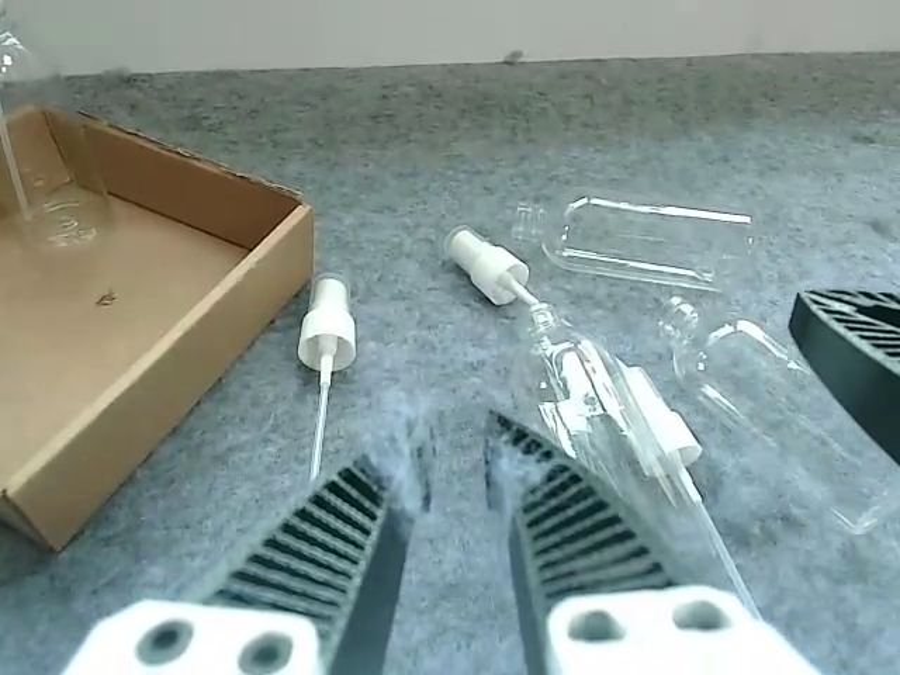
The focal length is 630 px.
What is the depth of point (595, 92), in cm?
44.6
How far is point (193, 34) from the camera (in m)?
0.40
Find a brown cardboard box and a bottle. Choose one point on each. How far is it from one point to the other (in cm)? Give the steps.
Brown cardboard box: pixel (117, 333), depth ≈ 26.3 cm
Bottle: pixel (757, 387), depth ≈ 28.4 cm
Offset across the image ≈ 27.5 cm
Depth offset = 28.4 - 26.3 = 2.1 cm
Distance = √(offset across the image² + depth offset²) = √(27.5² + 2.1²) = 27.6 cm
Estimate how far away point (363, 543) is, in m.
0.10
